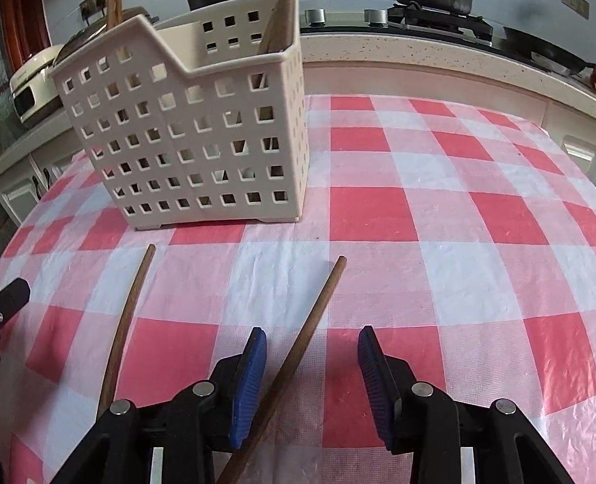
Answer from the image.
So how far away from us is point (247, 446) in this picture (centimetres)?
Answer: 9.7 centimetres
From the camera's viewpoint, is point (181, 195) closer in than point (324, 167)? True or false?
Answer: True
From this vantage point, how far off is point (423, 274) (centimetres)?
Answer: 14.9 centimetres
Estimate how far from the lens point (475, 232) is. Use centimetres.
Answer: 16.7 centimetres
